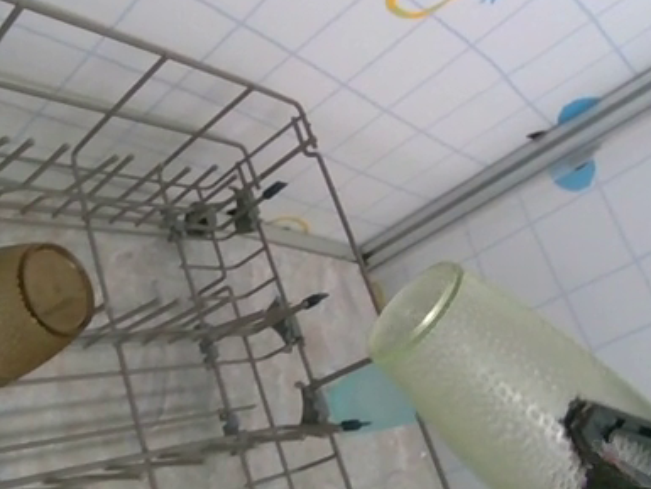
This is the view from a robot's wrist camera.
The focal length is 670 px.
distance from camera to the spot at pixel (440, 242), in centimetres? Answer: 88.9
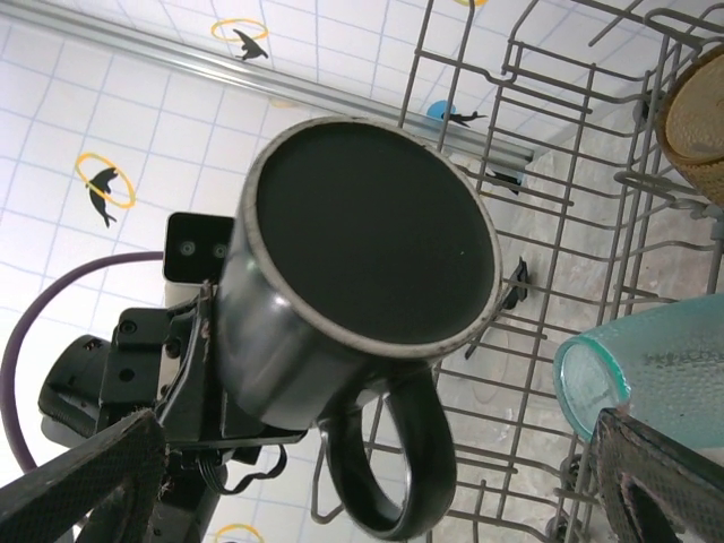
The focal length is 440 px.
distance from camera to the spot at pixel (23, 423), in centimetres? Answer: 69.8
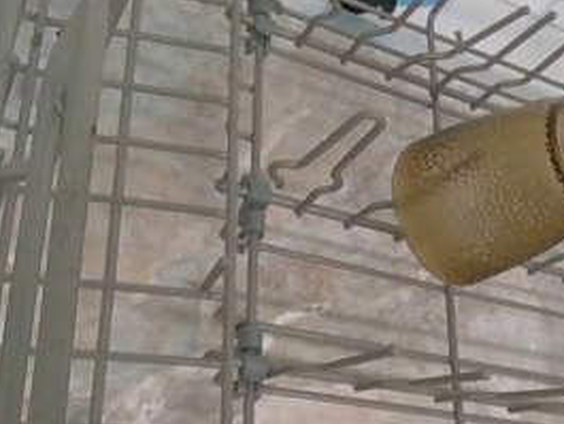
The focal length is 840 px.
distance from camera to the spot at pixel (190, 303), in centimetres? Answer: 39.7
